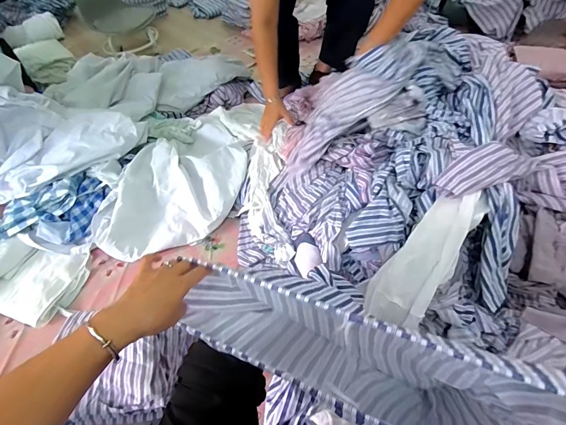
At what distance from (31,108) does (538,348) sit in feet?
5.223

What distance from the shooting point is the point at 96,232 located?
39.32 inches

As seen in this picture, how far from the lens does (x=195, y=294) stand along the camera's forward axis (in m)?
0.554

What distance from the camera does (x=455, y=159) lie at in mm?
863

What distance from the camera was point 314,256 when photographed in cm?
94.4

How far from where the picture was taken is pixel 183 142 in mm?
1306

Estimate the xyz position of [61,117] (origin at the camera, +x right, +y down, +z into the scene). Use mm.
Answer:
(-807, -346, 1130)

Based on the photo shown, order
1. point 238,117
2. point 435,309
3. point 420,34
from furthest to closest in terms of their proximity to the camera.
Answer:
point 238,117 → point 420,34 → point 435,309

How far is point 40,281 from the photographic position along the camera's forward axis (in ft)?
3.094

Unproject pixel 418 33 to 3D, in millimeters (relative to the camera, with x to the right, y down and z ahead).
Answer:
(458, -613, 1169)

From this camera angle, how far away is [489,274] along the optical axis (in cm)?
83.9

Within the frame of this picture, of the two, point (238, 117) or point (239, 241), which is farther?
point (238, 117)

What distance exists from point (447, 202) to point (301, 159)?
403mm

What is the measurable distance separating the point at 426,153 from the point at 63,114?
4.022 feet

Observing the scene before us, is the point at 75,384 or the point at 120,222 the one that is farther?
the point at 120,222

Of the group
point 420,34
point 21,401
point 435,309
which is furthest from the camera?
point 420,34

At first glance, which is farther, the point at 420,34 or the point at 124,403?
the point at 420,34

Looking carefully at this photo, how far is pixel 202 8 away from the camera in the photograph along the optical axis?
2.189 m

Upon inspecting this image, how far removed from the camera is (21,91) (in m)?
1.016

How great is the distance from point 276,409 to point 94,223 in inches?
30.60

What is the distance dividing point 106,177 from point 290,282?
76.1 cm

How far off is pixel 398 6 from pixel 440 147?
1.407ft

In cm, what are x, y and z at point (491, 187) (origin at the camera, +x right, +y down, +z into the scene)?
(49.8, -5.9, 83.9)
